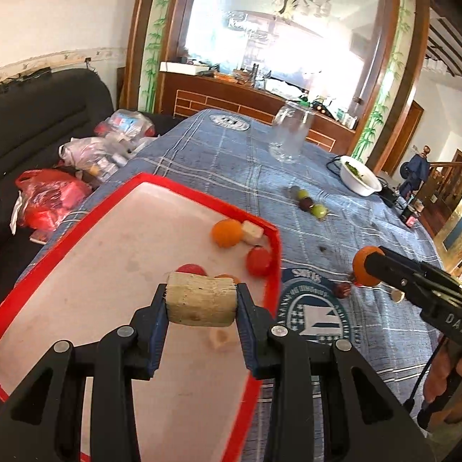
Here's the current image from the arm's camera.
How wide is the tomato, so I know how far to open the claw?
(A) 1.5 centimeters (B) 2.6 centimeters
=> B
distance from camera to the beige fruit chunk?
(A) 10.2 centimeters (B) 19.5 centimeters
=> A
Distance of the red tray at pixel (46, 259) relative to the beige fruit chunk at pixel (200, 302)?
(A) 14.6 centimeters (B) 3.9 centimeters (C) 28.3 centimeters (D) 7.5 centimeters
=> A
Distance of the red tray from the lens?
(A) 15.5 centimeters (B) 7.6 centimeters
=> A
